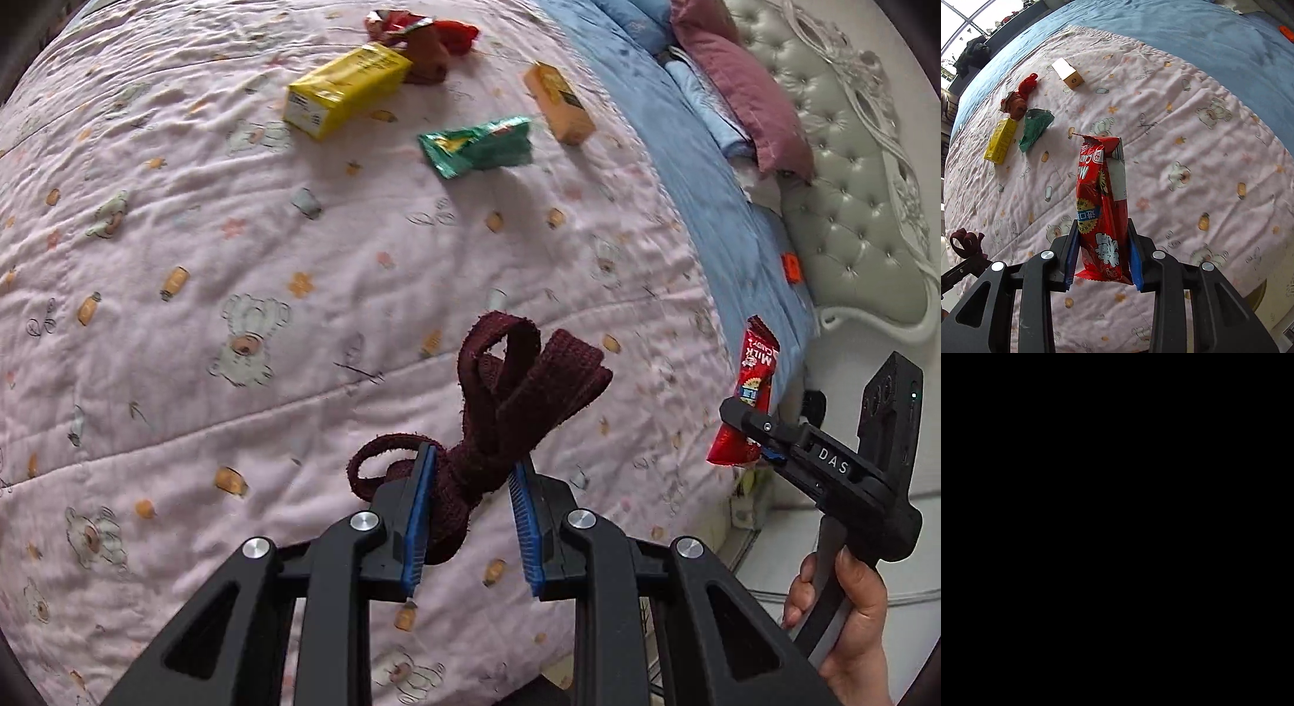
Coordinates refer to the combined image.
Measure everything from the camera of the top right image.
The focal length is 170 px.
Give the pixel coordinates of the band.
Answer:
[966, 242]

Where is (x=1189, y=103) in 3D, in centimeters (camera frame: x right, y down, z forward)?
(12.2, -12.0, 24.1)

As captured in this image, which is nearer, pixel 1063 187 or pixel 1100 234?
pixel 1100 234

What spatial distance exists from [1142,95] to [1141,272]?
28.0 cm

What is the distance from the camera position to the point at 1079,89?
0.322 meters

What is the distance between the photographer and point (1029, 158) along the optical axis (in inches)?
12.39

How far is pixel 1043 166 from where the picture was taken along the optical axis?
29.7 centimetres

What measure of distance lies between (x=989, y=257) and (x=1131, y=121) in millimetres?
443

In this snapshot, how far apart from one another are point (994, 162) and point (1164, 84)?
430 millimetres

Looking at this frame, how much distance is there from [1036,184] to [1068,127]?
0.127m

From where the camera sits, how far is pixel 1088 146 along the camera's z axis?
0.108m

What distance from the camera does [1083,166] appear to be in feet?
0.331

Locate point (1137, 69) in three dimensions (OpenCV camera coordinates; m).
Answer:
(0.046, -0.221, 0.292)

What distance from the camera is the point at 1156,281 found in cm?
6.2

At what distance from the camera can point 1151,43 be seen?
0.319m

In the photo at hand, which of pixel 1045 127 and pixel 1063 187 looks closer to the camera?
pixel 1063 187

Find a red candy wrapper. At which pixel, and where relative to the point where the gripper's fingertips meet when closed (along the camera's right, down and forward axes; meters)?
(1099, 190), offset (0.002, -0.033, -0.032)

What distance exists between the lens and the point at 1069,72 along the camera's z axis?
30.2cm

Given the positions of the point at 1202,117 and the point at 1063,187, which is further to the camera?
the point at 1063,187
